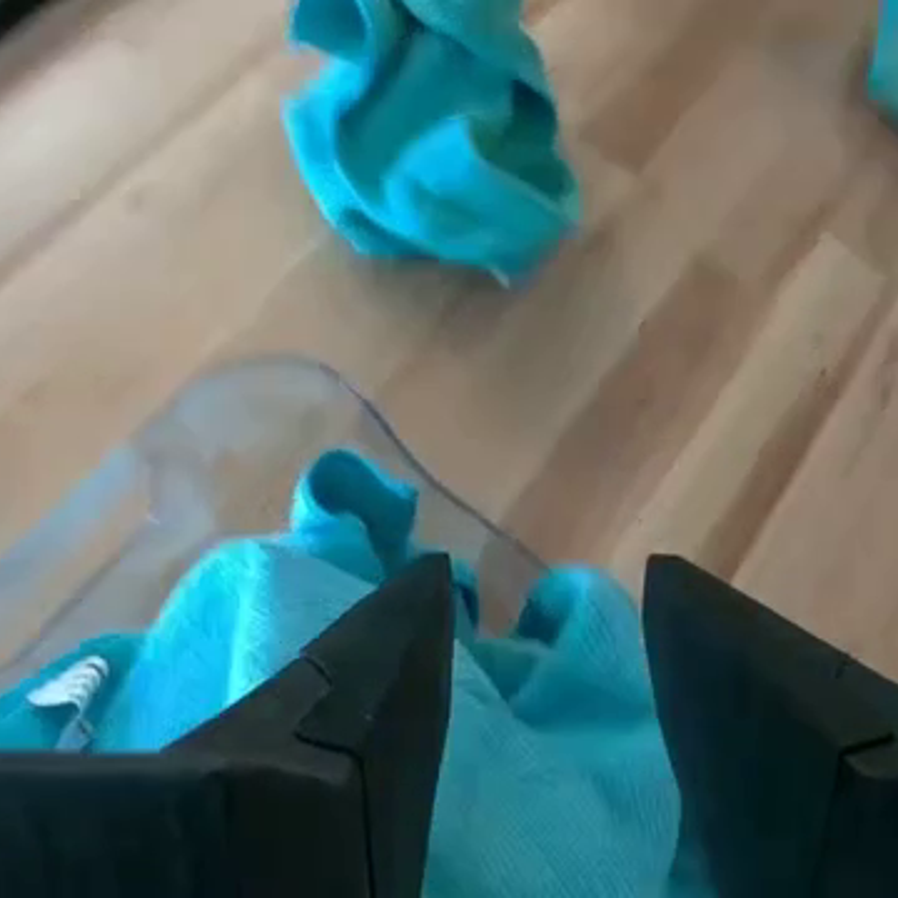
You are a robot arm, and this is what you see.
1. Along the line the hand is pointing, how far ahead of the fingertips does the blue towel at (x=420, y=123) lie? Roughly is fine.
Something like 10 inches.
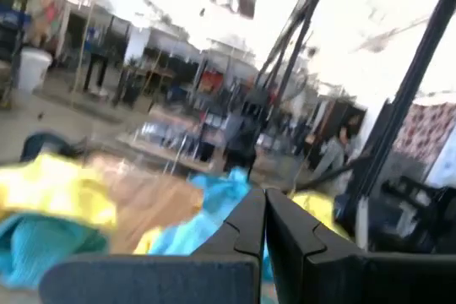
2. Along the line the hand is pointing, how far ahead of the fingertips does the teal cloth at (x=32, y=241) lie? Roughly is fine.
Something like 5 inches.
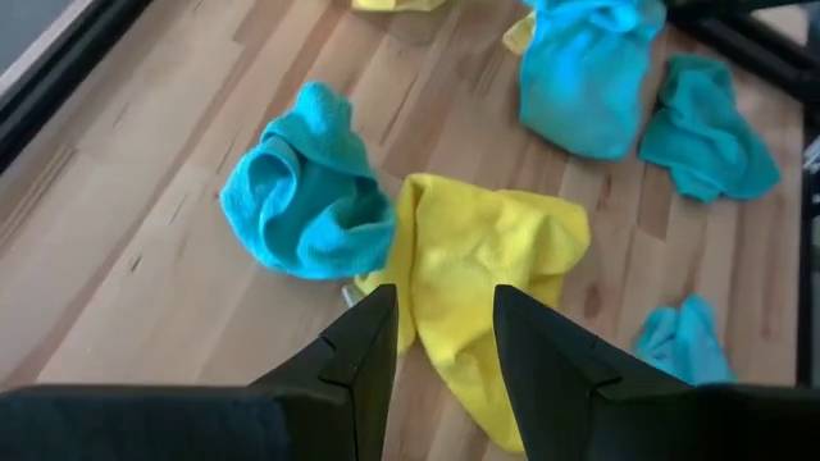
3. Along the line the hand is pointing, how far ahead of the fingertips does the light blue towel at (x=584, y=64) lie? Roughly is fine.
Something like 14 inches.
